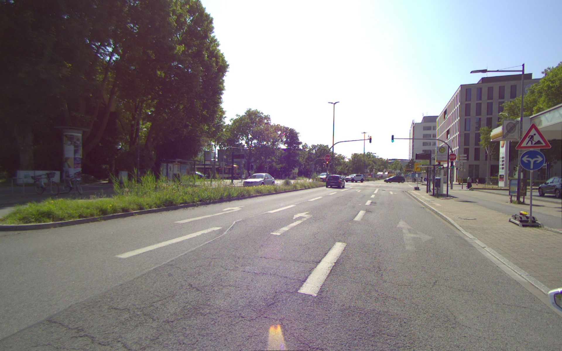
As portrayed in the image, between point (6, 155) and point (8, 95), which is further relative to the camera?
point (6, 155)

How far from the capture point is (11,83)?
1757cm

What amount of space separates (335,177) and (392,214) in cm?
2143

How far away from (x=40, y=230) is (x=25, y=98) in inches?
719

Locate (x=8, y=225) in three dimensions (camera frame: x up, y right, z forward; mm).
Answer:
(-954, -5694, 5971)

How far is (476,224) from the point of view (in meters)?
8.90

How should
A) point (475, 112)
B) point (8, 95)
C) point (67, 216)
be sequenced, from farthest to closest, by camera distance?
point (475, 112), point (8, 95), point (67, 216)

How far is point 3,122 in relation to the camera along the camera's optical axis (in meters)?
20.6

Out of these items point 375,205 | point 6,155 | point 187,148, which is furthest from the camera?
point 187,148

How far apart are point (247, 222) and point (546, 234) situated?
301 inches

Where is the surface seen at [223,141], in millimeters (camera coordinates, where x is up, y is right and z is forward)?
(9207, -15750, 76355)

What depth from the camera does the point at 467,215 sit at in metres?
10.3

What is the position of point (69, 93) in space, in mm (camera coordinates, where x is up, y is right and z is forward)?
(5526, -14579, 19702)

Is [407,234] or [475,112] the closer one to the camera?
[407,234]

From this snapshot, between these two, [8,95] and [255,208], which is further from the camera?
[8,95]

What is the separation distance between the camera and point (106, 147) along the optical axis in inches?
1323

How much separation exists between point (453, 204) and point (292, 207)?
8.73 m

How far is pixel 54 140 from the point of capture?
2802 centimetres

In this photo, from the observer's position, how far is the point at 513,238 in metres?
6.91

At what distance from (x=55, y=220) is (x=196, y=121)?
99.8ft

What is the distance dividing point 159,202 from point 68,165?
1767cm

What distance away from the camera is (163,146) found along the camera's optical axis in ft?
120

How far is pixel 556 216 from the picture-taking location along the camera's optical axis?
32.7 feet
